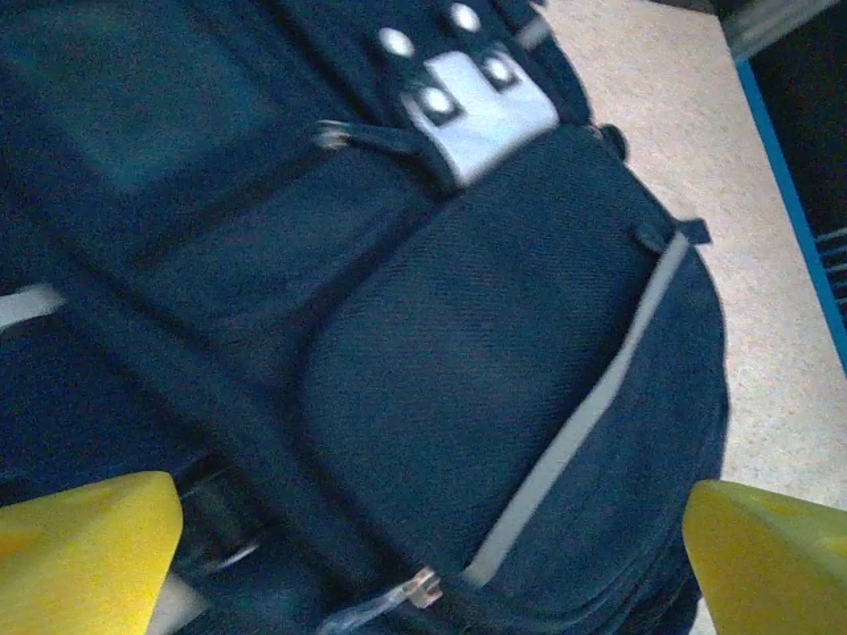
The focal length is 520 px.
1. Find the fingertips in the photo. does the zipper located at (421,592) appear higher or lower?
lower
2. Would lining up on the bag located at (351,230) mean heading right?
no
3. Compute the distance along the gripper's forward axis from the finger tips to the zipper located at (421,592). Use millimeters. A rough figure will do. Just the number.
49
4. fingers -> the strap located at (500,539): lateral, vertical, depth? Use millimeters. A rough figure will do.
right by 26, then down by 87, then forward by 65
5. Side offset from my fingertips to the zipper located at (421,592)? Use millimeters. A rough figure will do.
left by 3
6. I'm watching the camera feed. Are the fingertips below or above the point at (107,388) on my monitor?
below
